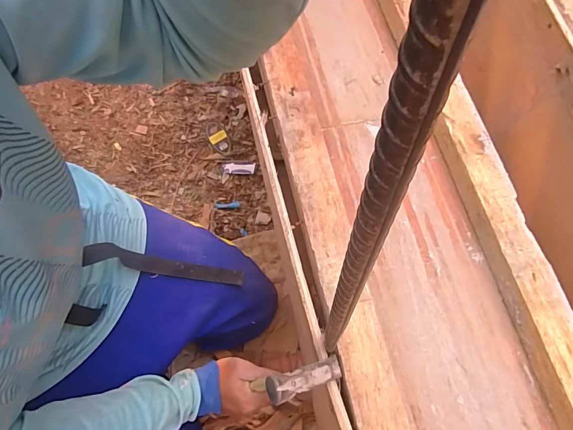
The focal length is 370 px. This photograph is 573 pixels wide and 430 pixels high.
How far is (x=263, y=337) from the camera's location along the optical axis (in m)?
0.728

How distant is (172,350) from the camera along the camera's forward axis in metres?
0.558

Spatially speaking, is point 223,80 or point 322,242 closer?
point 322,242

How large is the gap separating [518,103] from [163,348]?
2.311ft

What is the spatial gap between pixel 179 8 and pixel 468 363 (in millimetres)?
491

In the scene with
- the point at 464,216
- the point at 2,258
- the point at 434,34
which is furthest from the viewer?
the point at 464,216

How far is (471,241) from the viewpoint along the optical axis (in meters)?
0.527

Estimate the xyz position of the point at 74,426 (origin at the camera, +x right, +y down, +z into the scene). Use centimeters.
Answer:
(-21.0, 21.0, 36.6)

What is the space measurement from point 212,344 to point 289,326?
0.515ft

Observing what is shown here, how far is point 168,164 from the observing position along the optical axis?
87.5 cm

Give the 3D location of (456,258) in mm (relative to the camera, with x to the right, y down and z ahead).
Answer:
(238, 61, 517)

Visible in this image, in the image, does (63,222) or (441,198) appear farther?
(441,198)

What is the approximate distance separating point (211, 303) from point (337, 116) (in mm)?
361

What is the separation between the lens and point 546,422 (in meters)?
0.452

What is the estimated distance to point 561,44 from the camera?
54.6 centimetres

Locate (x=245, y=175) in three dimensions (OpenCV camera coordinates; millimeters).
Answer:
(-95, -92, 860)

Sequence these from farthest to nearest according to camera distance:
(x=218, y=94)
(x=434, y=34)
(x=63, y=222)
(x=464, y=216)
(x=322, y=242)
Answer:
(x=218, y=94) > (x=464, y=216) > (x=322, y=242) > (x=63, y=222) > (x=434, y=34)

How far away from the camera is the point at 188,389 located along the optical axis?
48.5 centimetres

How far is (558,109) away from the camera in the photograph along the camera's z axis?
0.565 m

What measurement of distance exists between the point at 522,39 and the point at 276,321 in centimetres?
65.7

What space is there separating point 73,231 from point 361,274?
10.57 inches

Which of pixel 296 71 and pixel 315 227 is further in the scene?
pixel 296 71

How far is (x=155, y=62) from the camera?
0.245 metres
